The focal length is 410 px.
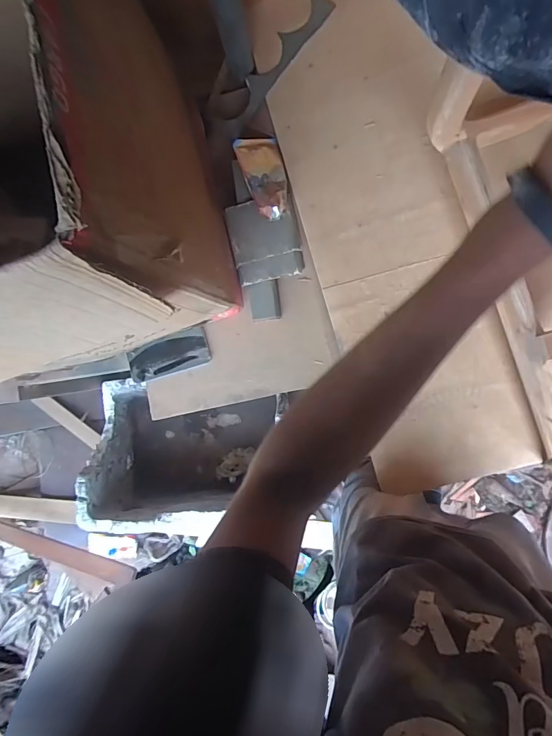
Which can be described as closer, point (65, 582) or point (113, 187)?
point (113, 187)

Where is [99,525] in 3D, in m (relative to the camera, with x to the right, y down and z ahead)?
(-0.444, 0.397, 1.026)

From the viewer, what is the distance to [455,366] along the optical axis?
730mm

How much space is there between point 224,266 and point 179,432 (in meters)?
0.822

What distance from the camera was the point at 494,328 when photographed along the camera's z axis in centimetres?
70.7

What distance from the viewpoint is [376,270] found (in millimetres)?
757

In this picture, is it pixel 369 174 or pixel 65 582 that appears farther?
pixel 65 582

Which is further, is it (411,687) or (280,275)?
(280,275)

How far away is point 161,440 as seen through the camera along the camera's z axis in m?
1.372

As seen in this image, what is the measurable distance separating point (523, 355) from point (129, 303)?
0.610 metres

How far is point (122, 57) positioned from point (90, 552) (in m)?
1.472

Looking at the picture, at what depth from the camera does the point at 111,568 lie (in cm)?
147.7

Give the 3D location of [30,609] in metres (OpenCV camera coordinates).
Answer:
(-0.914, 0.898, 1.514)

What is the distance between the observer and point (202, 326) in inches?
31.63

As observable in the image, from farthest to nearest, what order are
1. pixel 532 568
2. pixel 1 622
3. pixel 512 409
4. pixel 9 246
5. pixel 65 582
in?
1. pixel 1 622
2. pixel 65 582
3. pixel 9 246
4. pixel 512 409
5. pixel 532 568

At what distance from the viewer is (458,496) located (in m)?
1.333

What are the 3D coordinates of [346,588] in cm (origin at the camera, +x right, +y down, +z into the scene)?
(9.0, 28.1, 52.0)

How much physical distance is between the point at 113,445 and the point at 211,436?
31.8 centimetres

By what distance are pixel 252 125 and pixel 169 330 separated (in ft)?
1.402

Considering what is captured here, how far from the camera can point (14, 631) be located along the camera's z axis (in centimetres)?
151.3

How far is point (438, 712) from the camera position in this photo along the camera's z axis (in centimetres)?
23.6

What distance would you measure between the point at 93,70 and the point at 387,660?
0.560 m

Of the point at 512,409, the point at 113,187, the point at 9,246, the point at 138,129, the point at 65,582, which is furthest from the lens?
the point at 65,582
